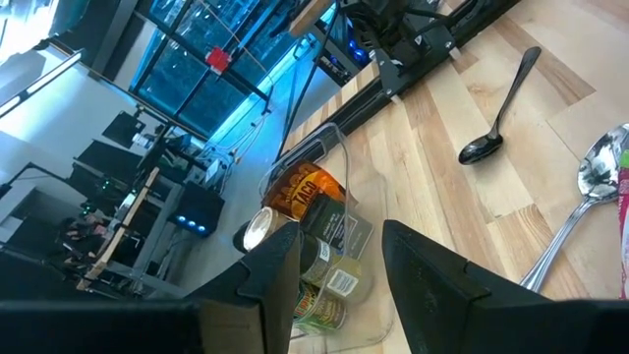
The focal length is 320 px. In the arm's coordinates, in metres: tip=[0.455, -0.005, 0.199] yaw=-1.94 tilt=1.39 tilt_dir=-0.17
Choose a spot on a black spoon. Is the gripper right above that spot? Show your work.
Black spoon: pixel (501, 108)
Going straight down, the gripper lands: below the image
Gap right in the image ≈ 0.087 m
Gap up in the image ≈ 0.257 m
Image right, in the arm's axes = (cos(yaw), sin(yaw)) = (cos(-1.94), sin(-1.94)) = (-0.361, -0.933)
Image up, in the arm's axes = (-sin(yaw), cos(yaw)) = (0.933, -0.361)
Move = gap right × image right + gap up × image up = 0.087 × (-0.361, -0.933) + 0.257 × (0.933, -0.361) = (0.208, -0.174) m
Goal = tip + move = (0.455, -0.005) + (0.208, -0.174) = (0.663, -0.179) m
Distance to move = √(0.208² + (-0.174)²) = 0.271 m
Lined up (within 0.02 m)? 0.271 ≥ 0.02, so no
